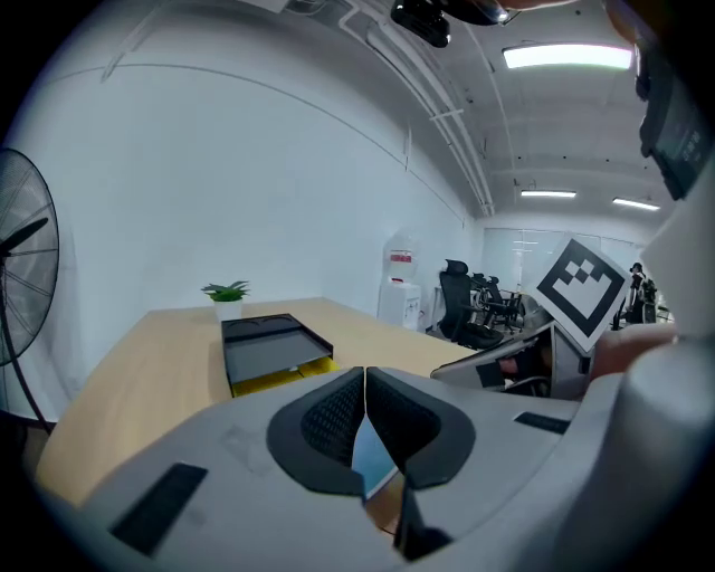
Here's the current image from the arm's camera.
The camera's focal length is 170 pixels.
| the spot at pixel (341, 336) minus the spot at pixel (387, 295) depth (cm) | -93.3 |
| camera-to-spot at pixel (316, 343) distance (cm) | 36.3 |
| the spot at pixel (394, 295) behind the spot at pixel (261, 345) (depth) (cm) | 110.6 |
